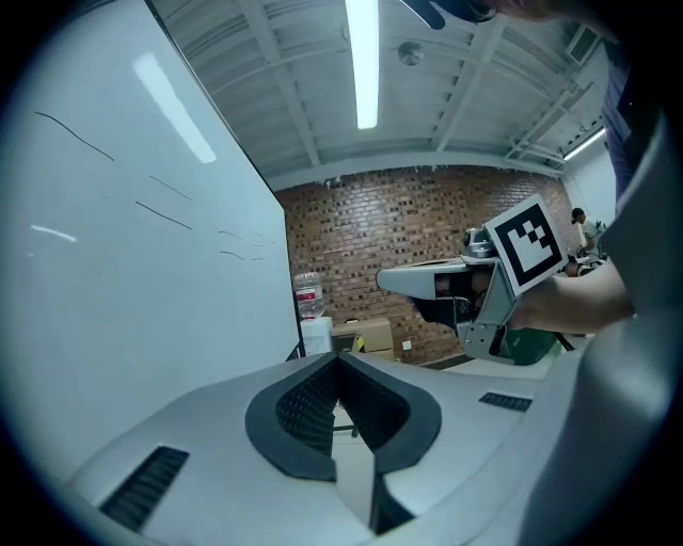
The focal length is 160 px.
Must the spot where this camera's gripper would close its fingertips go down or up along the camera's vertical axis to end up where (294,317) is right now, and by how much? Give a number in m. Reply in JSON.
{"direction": "down", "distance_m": 0.255}

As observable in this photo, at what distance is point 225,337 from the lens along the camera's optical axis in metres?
0.335

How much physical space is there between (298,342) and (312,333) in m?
0.440

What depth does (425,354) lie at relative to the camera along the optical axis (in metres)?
1.547

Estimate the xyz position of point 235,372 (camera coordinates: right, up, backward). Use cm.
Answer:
(-25.9, -27.2, -32.8)

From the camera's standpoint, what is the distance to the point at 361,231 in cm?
177.4

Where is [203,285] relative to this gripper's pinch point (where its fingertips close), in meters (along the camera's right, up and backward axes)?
(-0.304, 0.012, -0.188)

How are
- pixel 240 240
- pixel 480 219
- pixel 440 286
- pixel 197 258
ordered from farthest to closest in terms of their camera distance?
pixel 480 219, pixel 240 240, pixel 197 258, pixel 440 286

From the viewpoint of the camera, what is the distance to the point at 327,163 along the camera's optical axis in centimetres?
192.3

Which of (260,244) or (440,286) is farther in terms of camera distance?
(260,244)

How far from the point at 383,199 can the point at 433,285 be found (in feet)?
6.126

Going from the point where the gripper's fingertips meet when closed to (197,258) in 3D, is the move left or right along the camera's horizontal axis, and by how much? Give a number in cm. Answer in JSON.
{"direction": "left", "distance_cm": 31.4}

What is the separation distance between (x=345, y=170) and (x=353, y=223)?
2.475 feet

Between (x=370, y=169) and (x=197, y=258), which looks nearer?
(x=197, y=258)

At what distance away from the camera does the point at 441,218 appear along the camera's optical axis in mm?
1672

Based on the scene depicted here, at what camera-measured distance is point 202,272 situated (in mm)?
300

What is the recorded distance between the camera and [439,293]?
15.8cm

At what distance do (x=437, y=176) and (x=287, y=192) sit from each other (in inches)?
77.22

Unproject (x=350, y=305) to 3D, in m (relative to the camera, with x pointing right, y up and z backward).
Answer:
(0.151, -0.421, -1.711)

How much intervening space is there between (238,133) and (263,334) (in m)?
2.100

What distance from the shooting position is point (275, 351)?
0.593 m

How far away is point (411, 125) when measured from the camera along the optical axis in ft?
5.051

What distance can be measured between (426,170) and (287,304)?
2.247 meters

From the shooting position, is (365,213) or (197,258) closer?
(197,258)

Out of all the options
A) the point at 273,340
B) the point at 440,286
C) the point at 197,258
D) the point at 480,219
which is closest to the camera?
the point at 440,286

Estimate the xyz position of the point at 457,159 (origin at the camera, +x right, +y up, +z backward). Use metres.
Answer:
(1.718, 1.534, -1.717)

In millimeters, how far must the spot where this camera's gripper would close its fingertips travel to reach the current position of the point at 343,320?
1683
